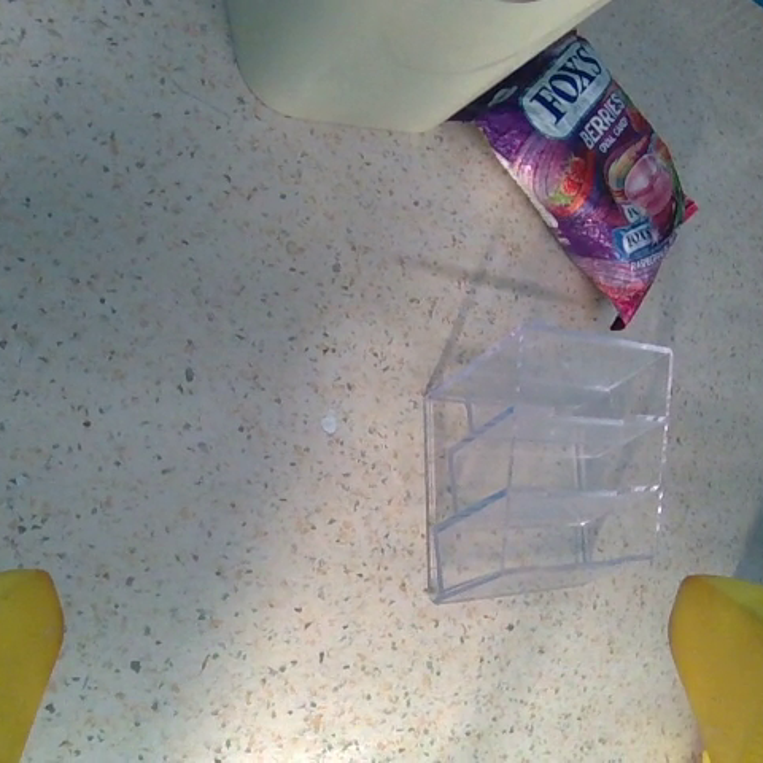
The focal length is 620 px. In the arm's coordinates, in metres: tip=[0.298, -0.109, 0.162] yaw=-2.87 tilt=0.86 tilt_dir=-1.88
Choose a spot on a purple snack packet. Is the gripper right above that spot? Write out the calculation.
Purple snack packet: pixel (596, 170)
Going straight down, the gripper lands at: (134, 553)
Offset right in the picture ~ 0.218 m
Offset up in the picture ~ 0.199 m
Picture right, in the arm's axes = (cos(yaw), sin(yaw)) = (cos(-2.87), sin(-2.87)) = (-0.963, -0.268)
Picture up, in the arm's axes = (-sin(yaw), cos(yaw)) = (0.268, -0.963)
Move = offset right * picture right + offset up * picture up = 0.218 * (-0.963, -0.268) + 0.199 * (0.268, -0.963) = (-0.157, -0.250) m
New position = tip + move = (0.298, -0.109) + (-0.157, -0.250) = (0.141, -0.359) m
Distance to move = sqrt((-0.157)**2 + (-0.250)**2) = 0.295 m
Lined up (within 0.02 m)? 0.295 >= 0.02, so no
